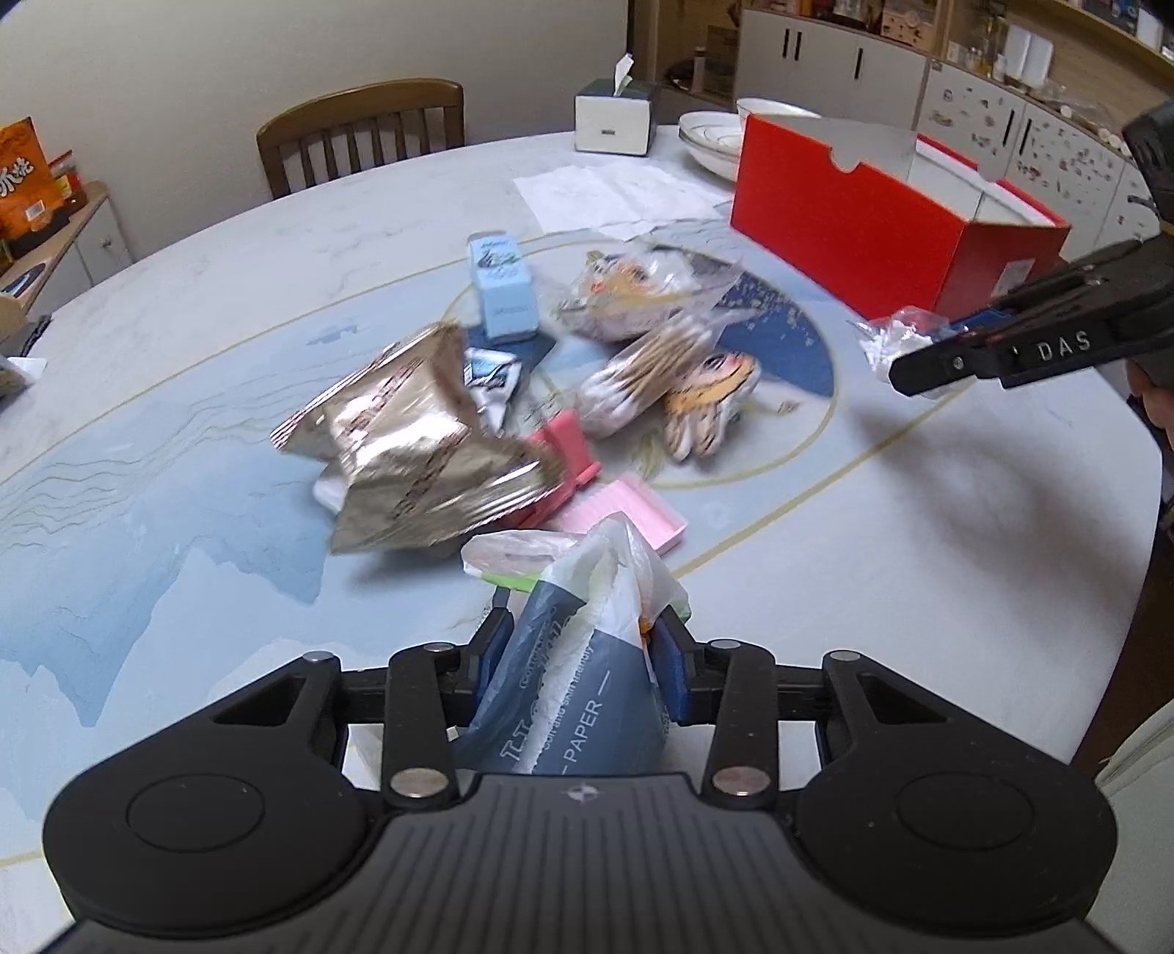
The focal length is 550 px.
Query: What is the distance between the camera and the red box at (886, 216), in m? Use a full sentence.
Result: Along the camera's viewing axis, the red box at (886, 216) is 0.287 m out.
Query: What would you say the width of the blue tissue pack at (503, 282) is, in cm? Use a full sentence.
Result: For the blue tissue pack at (503, 282), the width is 3.2 cm.
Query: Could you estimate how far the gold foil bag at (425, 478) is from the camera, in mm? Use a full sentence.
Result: The range from the camera to the gold foil bag at (425, 478) is 186 mm.
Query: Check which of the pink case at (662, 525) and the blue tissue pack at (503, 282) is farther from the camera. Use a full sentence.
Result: Checking the pink case at (662, 525) against the blue tissue pack at (503, 282), the farther from the camera turns out to be the blue tissue pack.
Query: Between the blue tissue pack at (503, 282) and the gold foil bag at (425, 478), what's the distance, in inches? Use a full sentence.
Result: distance from the blue tissue pack at (503, 282) to the gold foil bag at (425, 478) is roughly 6.3 in
